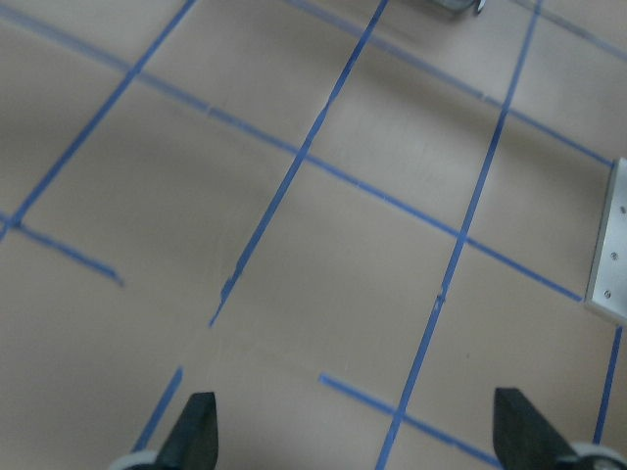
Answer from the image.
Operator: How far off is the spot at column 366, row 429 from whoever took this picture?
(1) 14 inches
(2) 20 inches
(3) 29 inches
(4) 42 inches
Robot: 2
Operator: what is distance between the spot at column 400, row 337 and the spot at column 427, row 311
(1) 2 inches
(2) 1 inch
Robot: 1
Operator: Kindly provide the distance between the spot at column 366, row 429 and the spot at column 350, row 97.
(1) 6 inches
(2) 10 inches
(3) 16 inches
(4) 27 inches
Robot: 3
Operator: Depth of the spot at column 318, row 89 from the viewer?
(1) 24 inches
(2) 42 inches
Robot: 1
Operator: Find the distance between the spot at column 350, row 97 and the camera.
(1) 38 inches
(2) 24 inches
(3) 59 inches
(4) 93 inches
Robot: 2
